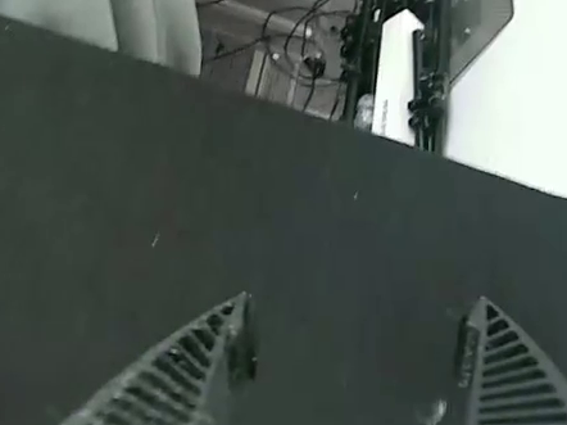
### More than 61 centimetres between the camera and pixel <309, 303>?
No.

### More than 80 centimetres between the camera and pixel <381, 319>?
No.

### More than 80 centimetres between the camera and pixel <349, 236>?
No.

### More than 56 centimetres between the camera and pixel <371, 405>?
No.

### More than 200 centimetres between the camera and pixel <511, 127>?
No.

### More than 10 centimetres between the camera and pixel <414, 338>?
Yes.

